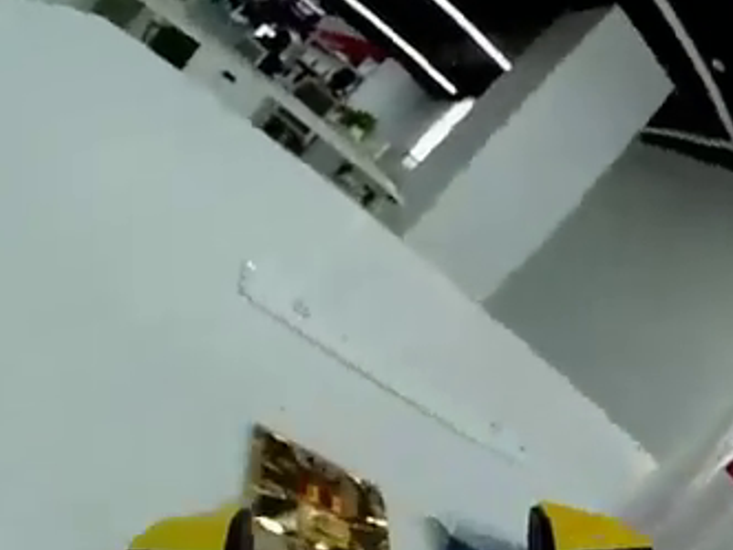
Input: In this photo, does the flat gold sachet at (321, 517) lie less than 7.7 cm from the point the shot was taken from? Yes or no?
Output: No
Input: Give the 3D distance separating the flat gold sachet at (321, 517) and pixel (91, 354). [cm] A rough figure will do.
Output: roughly 9 cm
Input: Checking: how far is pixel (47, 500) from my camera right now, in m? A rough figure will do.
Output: It's roughly 0.08 m from the lens.
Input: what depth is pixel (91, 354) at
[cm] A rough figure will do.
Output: About 13 cm from the camera.
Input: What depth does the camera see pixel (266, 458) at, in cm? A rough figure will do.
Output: Roughly 15 cm from the viewpoint.
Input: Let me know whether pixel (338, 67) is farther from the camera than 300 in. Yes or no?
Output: No
